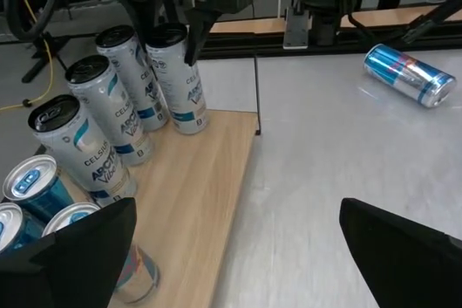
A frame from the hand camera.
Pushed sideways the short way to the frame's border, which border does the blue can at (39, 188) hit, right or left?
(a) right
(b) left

b

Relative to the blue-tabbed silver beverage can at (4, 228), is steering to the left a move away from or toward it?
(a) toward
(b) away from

a

